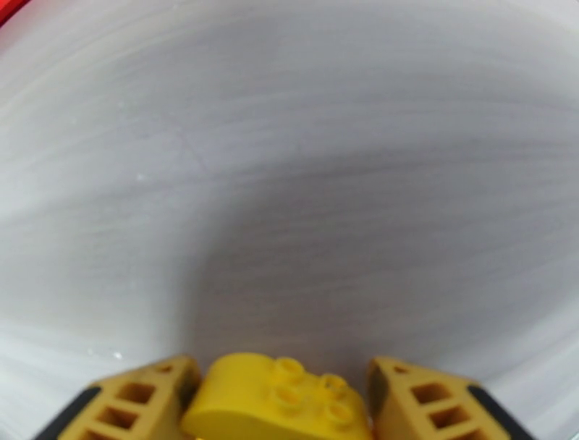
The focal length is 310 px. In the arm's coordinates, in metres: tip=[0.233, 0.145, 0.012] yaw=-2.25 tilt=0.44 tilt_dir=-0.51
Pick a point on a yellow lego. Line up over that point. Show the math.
Yellow lego: pixel (252, 396)
Spot straight below the gripper: (294, 372)
Gap right in the picture ≈ -0.009 m
Gap up in the picture ≈ 0.005 m, after correcting for the viewing angle (in raw pixels, the point is below the landing spot)
Picture right, in the arm's axes = (cos(yaw), sin(yaw)) = (cos(-2.25), sin(-2.25)) = (-0.628, -0.778)
Picture up, in the arm's axes = (-sin(yaw), cos(yaw)) = (0.778, -0.628)
Move = gap right · picture right + gap up · picture up = -0.009 · (-0.628, -0.778) + 0.005 · (0.778, -0.628) = (0.010, 0.004) m
Goal = tip + move = (0.233, 0.145) + (0.010, 0.004) = (0.243, 0.149) m
Length of the move = √(0.010² + 0.004²) = 0.011 m
Lined up to begin with (within 0.02 m)? 0.011 < 0.02, so yes
